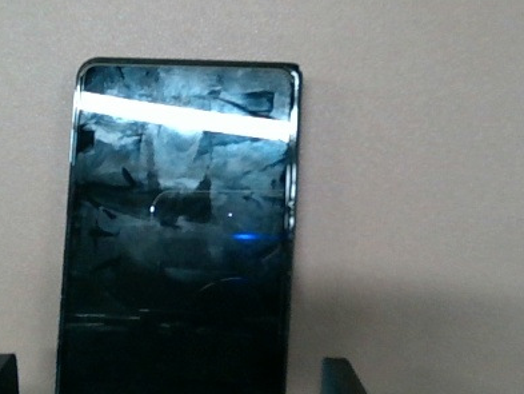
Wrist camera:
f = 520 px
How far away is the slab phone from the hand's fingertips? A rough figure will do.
3 cm

